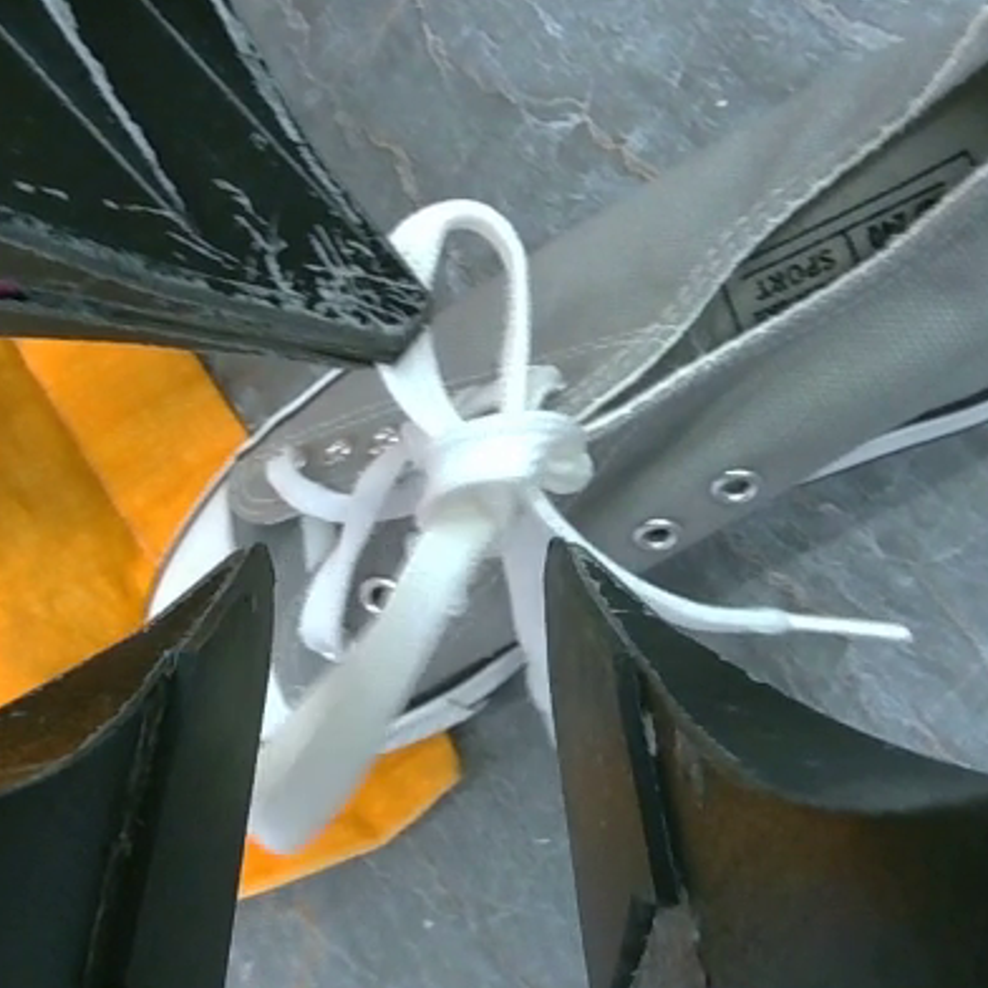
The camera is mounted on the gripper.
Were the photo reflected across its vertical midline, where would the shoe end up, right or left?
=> left
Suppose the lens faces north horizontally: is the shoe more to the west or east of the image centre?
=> east
